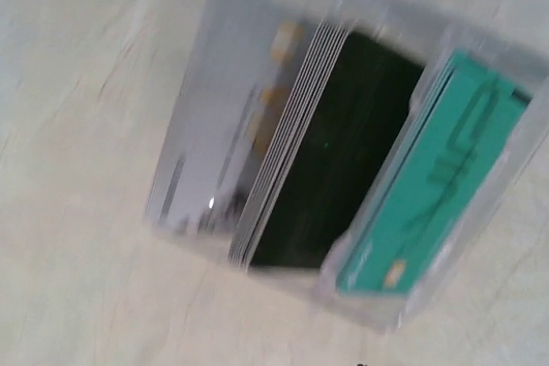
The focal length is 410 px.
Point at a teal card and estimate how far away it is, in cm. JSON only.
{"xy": [454, 143], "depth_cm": 13.6}
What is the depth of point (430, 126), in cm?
12.9
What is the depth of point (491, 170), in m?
0.165
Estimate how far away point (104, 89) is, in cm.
21.9
